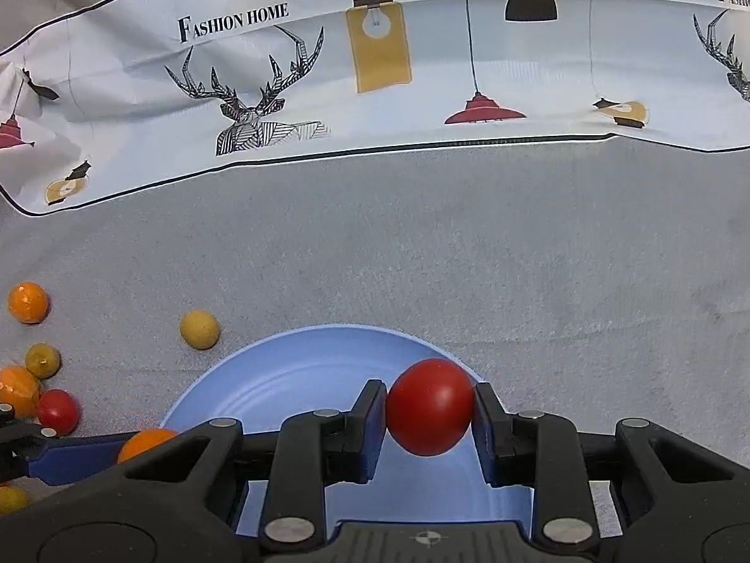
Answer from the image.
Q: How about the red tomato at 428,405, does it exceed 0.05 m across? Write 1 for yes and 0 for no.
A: 0
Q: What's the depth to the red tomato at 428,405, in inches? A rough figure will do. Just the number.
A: 5
